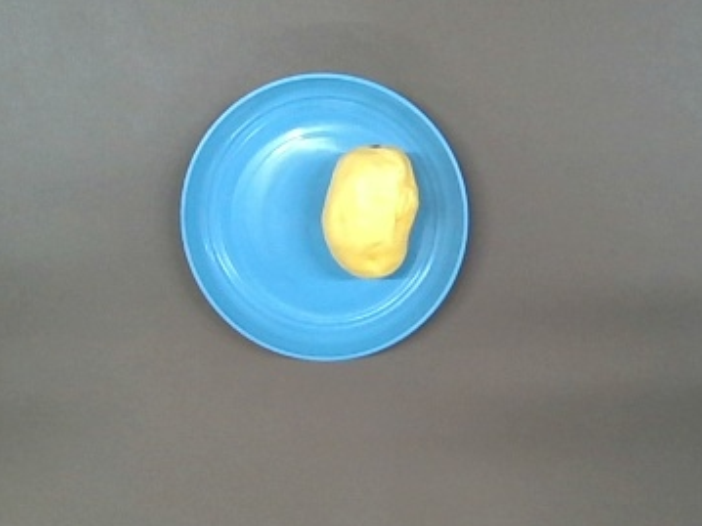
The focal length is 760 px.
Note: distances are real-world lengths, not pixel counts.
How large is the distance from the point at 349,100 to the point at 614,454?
0.33 m

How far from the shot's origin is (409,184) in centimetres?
49.8

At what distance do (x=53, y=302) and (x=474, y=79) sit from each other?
346mm

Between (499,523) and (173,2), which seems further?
(499,523)

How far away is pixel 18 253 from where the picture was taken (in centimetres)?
56.2

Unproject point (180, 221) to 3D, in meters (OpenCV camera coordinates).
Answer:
(-0.118, -0.028, 0.531)

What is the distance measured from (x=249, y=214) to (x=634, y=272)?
279 millimetres

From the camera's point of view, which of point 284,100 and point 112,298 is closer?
point 284,100

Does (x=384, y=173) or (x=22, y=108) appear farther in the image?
(x=22, y=108)

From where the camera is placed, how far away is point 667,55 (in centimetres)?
51.9

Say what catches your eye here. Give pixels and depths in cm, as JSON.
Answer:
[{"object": "plate", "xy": [249, 237], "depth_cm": 54.2}, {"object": "potato", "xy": [368, 212], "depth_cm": 49.2}]

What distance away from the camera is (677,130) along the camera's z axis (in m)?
0.53

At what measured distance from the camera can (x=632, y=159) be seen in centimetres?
53.0

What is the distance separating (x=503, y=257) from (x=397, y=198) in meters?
0.10

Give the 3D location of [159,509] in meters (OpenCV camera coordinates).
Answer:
(-0.149, 0.192, 0.584)

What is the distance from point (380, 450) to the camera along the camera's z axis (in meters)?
0.57

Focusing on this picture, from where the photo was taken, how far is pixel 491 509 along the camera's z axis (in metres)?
0.57

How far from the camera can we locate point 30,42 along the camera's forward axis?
1.774ft
